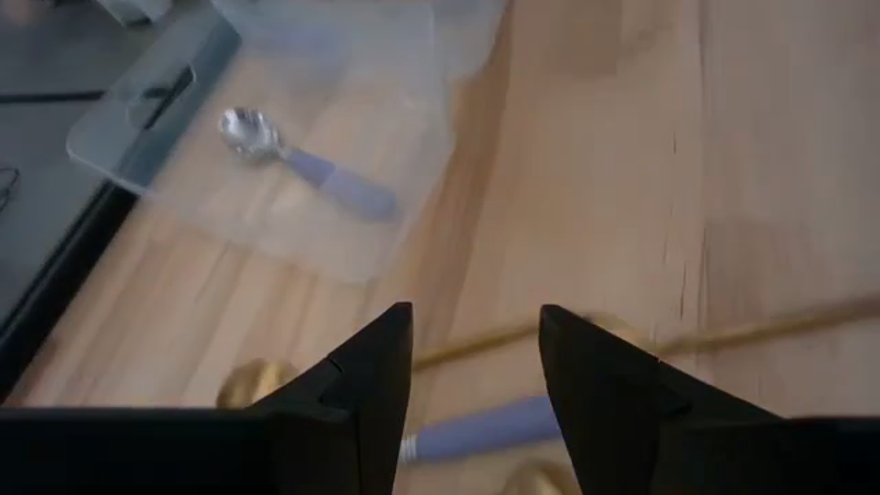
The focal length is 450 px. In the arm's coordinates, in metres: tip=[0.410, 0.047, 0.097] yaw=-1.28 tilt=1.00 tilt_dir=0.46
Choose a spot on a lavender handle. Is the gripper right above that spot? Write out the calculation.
Lavender handle: pixel (517, 424)
Where the gripper would land: (528, 428)
Gap right in the picture ≈ -0.005 m
Gap up in the picture ≈ 0.002 m
Picture right, in the arm's axes = (cos(yaw), sin(yaw)) = (cos(-1.28), sin(-1.28)) = (0.287, -0.958)
Picture up, in the arm's axes = (-sin(yaw), cos(yaw)) = (0.958, 0.287)
Move = gap right * picture right + gap up * picture up = -0.005 * (0.287, -0.958) + 0.002 * (0.958, 0.287) = (0.000, 0.005) m
Goal = tip + move = (0.410, 0.047) + (0.000, 0.005) = (0.410, 0.052) m
Length of the move = sqrt(0.000^2 + 0.005^2) = 0.005 m
Lined up (within 0.02 m)? 0.005 < 0.02, so yes
